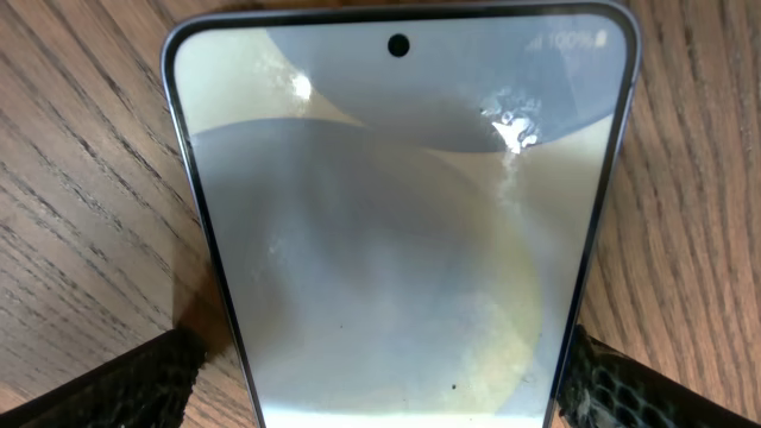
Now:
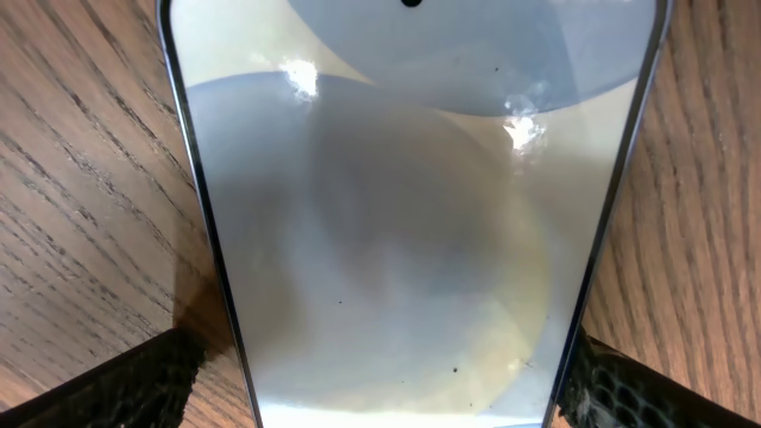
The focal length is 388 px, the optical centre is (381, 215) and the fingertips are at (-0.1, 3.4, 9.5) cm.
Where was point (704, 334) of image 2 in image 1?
[693, 343]
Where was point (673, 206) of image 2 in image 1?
[656, 225]
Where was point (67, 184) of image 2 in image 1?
[77, 223]
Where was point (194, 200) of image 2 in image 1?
[198, 233]
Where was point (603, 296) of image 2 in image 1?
[594, 311]
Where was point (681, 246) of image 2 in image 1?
[666, 262]
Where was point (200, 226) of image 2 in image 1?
[204, 256]
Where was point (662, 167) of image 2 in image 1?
[645, 189]
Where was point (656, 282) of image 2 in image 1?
[644, 296]
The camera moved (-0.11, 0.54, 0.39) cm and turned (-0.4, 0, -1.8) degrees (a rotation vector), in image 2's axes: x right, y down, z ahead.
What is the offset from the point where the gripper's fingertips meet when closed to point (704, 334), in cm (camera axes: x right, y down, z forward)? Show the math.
Match in image 1: (693, 343)
Lens distortion: small
Without the rotation = (693, 343) rotated by (0.4, 0, 1.8) degrees = (688, 350)
Disparity in x = 688 - 704 = -16 px
Pixels from centre = 688 - 381 = 307 px
Depth = (focal length · move right - pixels from centre · move ahead) / disparity = (388 · (-0.11) - 307 · 0.39) / (-16) = (-42.68 - 119.73) / (-16) = -162.41 / (-16) = 10.2 cm
Right of the camera = (x - centre x) · depth / focal length = (704 - 381) · 10.2 / 388 = 8.5 cm
Down from the camera = (y - centre y) · depth / focal length = (334 - 215) · 10.2 / 388 = 3.1 cm
From the fingertips = (right, down, depth) - fingertips = (8.5, 3.1, 10.2) - (-0.1, 3.4, 9.5) = (8.6, -0.3, 0.7) cm
Would closing now pinch that exact spot? no
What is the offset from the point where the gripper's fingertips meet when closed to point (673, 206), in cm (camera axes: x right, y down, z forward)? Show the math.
Match in image 1: (656, 225)
Lens distortion: small
Without the rotation = (656, 225) rotated by (0.4, 0, 1.8) degrees = (656, 231)
Disparity in y = 231 - 206 = 25 px
Pixels from centre = 231 - 215 = 16 px
Depth = (focal length · move down - pixels from centre · move ahead) / disparity = (388 · 0.54 - 16 · 0.39) / 25 = (209.52 - 6.24) / 25 = 203.28 / 25 = 8.1 cm
Right of the camera = (x - centre x) · depth / focal length = (673 - 381) · 8.1 / 388 = 6.1 cm
Down from the camera = (y - centre y) · depth / focal length = (206 - 215) · 8.1 / 388 = -0.2 cm
From the fingertips = (right, down, depth) - fingertips = (6.1, -0.2, 8.1) - (-0.1, 3.4, 9.5) = (6.2, -3.6, -1.4) cm
Would closing now pinch that exact spot? no
